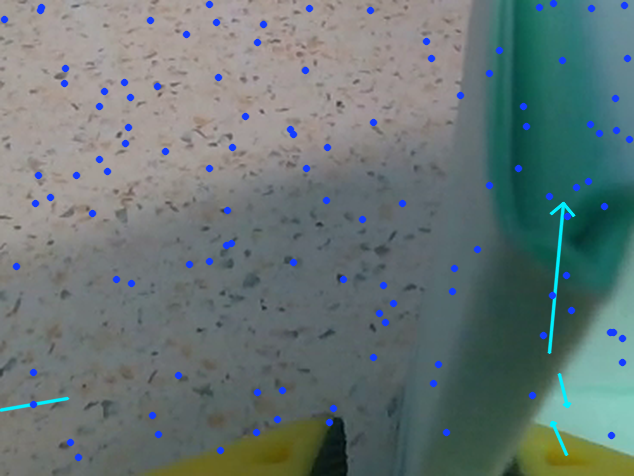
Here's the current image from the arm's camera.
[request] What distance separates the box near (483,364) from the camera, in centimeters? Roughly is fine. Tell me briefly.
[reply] Maybe 6 cm.
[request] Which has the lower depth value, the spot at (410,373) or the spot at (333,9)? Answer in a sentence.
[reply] It's the spot at (410,373).
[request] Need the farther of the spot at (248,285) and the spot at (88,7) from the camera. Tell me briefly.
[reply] The spot at (88,7), by depth.
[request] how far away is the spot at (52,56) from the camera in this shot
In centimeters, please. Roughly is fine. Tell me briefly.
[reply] Maybe 20 cm.
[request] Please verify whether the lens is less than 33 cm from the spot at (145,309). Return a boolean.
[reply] true
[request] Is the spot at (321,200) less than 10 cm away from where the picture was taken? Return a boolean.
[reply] false
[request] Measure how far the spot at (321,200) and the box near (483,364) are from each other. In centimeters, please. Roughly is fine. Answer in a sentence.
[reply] It's about 11 cm.
